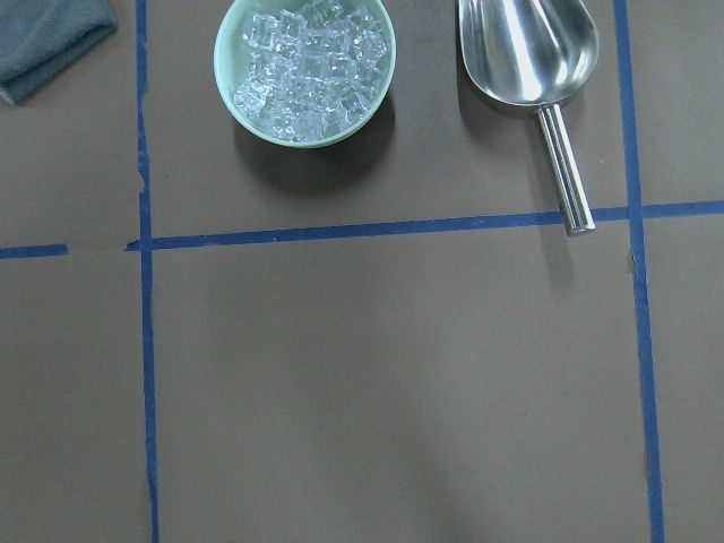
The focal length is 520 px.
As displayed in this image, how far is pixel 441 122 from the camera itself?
426 mm

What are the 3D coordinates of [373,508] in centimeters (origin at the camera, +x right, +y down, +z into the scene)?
(0.8, 19.1, 41.8)

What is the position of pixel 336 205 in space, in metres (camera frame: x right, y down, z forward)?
(-0.022, -0.053, 0.432)

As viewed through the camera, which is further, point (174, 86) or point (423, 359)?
point (174, 86)

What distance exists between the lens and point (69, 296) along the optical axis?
1.482ft

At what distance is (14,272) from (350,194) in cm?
30.4

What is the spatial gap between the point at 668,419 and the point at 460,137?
271 millimetres

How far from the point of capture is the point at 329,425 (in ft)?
1.393

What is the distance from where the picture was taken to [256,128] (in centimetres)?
39.2

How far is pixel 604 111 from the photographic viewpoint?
16.28 inches

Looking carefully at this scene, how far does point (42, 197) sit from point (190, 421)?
0.773ft

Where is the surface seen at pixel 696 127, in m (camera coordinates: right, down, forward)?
(0.259, -0.111, 0.406)

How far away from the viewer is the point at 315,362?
42.8 cm

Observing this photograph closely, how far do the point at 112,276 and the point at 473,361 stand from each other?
12.26 inches

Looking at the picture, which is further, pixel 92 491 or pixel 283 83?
pixel 92 491

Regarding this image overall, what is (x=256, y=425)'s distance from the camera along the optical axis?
0.431 metres

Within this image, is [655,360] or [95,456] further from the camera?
[95,456]

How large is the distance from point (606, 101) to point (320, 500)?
393mm

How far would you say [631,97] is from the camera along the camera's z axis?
41.2cm

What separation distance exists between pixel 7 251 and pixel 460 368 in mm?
405

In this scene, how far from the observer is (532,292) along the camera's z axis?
0.413 metres
